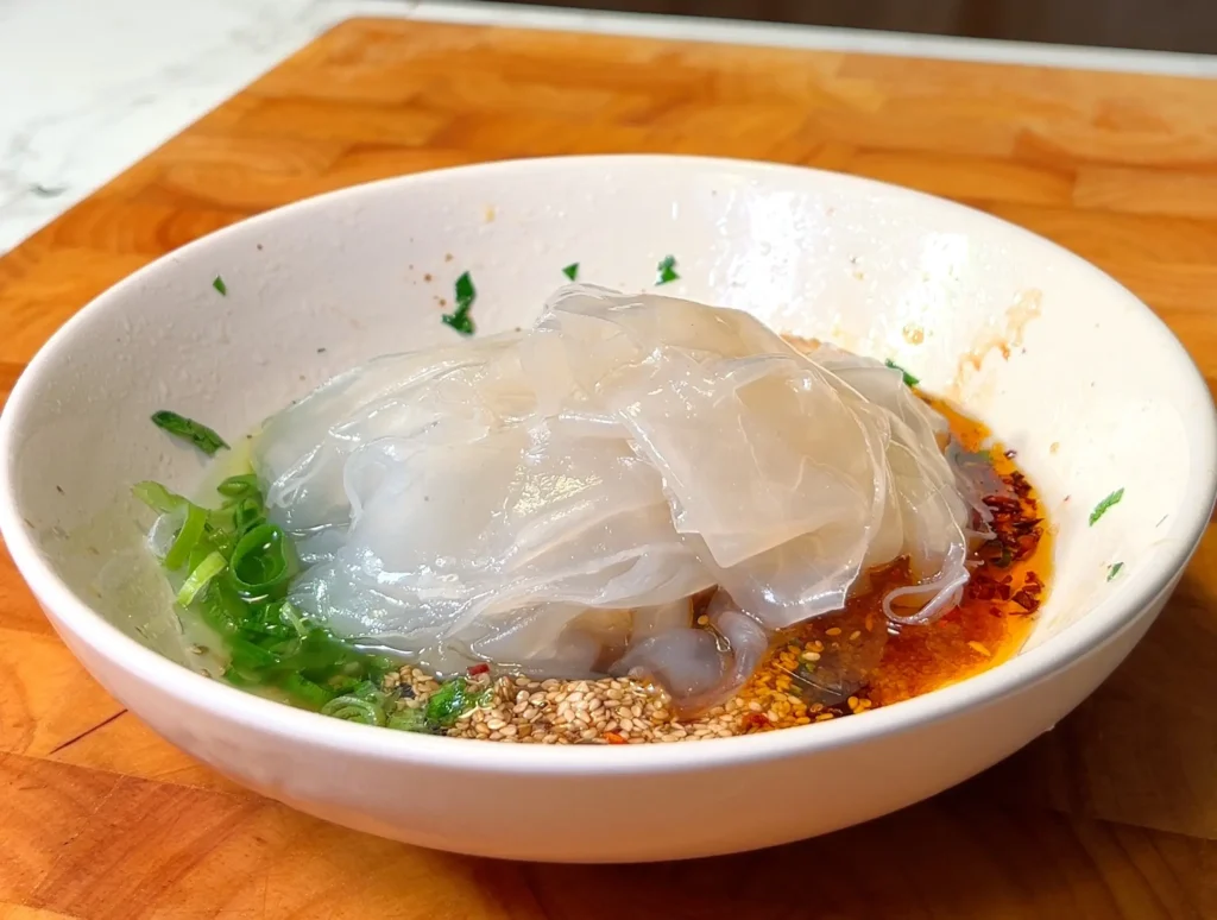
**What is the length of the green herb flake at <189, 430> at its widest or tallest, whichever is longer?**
14 millimetres.

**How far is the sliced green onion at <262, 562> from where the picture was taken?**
Roughly 300 millimetres.

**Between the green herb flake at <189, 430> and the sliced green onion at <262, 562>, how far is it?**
That's roughly 34 millimetres.

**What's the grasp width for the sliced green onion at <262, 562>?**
It measures about 10 millimetres.

